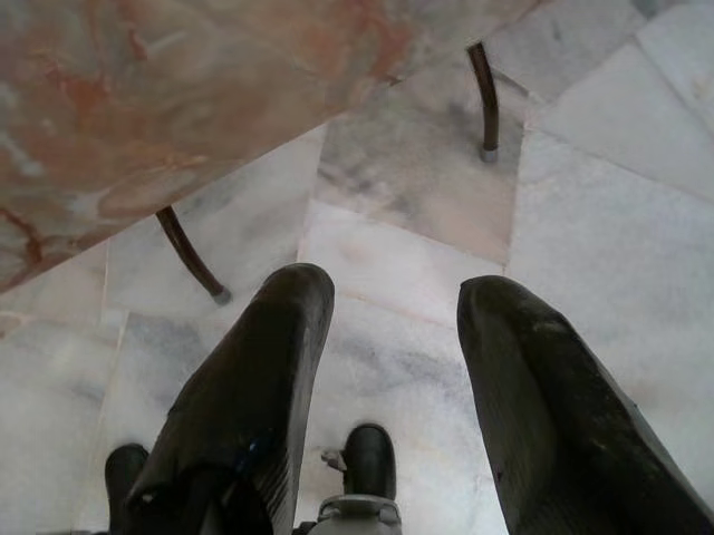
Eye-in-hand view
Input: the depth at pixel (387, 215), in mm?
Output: 703 millimetres.
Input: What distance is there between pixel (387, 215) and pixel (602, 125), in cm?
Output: 38.5 centimetres.
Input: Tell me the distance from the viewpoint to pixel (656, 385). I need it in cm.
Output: 63.6 centimetres.
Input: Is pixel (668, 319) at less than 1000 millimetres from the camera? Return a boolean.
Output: True
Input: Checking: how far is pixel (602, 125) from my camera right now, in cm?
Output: 72.1 centimetres.
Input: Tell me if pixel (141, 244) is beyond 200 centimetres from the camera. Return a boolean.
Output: False
